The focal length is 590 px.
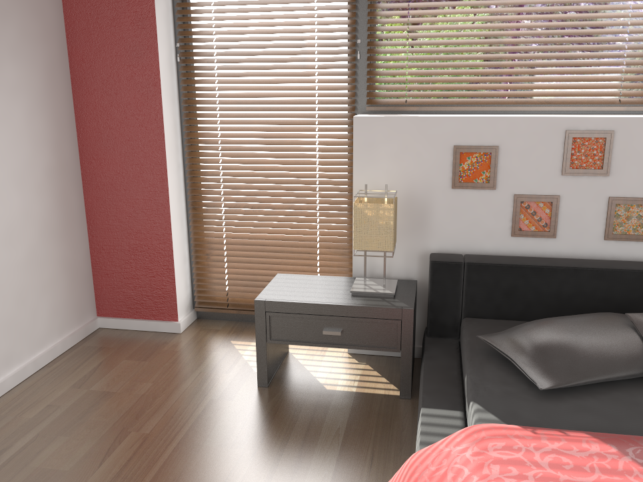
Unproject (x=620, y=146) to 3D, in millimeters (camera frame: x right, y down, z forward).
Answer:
(1316, -415, 2585)

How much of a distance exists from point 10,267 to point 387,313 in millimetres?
1720

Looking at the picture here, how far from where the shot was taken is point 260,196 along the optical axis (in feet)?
10.6

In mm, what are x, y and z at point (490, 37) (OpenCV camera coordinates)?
(826, -997, 2891)

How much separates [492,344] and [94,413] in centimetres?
166

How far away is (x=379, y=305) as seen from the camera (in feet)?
8.31

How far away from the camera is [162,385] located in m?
2.73

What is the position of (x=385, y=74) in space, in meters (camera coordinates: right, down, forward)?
(0.32, -0.83, 2.96)

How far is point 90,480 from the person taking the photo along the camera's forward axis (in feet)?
6.80

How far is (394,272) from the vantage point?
2921 millimetres

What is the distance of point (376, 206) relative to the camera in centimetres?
255

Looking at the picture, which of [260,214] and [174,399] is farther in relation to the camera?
[260,214]

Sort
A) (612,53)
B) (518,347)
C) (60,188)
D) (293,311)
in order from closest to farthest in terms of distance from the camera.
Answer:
(518,347)
(293,311)
(612,53)
(60,188)

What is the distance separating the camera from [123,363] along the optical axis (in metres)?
2.97

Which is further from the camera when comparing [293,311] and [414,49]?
[414,49]

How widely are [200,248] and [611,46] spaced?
234 cm

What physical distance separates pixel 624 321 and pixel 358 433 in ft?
3.65

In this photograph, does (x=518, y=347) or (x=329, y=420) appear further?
(x=329, y=420)

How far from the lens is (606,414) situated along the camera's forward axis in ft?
6.14

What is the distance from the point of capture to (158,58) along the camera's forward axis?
2986 millimetres

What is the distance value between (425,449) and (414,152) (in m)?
1.41

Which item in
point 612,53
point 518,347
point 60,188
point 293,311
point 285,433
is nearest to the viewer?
point 518,347

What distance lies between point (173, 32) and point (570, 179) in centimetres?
213
